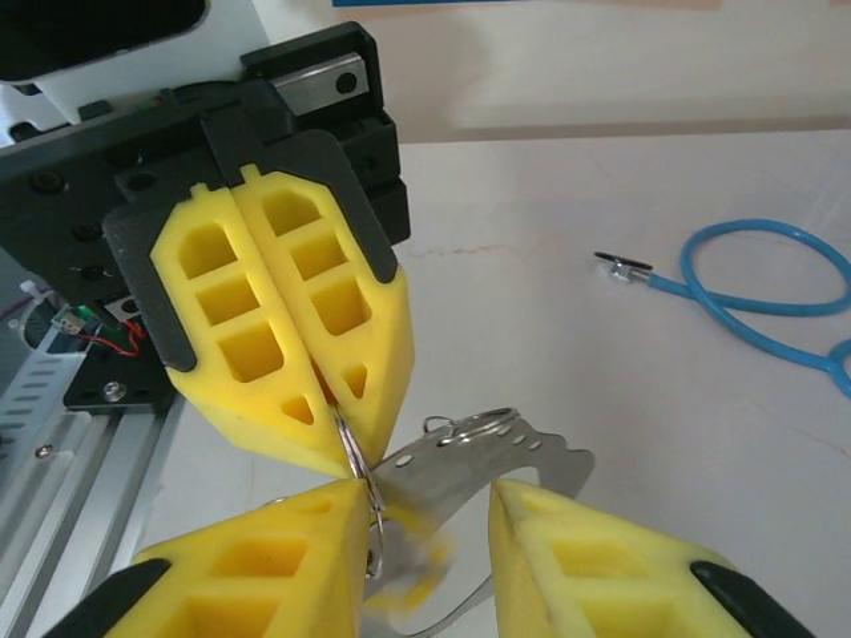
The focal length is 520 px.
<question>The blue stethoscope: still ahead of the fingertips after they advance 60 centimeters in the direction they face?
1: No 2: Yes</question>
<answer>1</answer>
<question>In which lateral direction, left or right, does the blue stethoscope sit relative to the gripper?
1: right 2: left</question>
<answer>1</answer>
